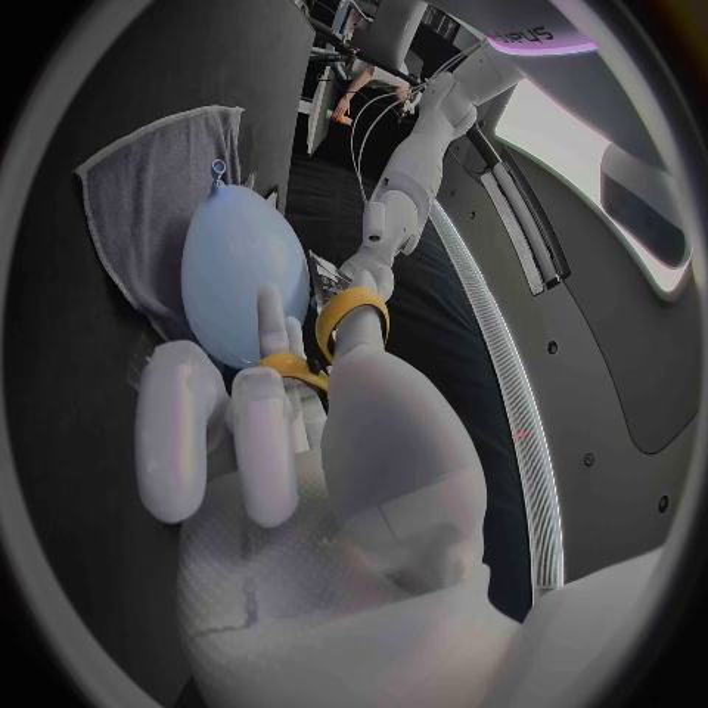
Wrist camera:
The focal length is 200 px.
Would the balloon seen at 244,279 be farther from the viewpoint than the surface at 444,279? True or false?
false
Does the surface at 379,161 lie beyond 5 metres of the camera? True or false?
false
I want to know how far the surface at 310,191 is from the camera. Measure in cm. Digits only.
157.5
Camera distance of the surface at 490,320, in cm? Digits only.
147.2
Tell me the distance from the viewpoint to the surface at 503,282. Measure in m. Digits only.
1.365
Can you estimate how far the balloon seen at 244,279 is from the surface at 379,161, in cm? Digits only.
288.0
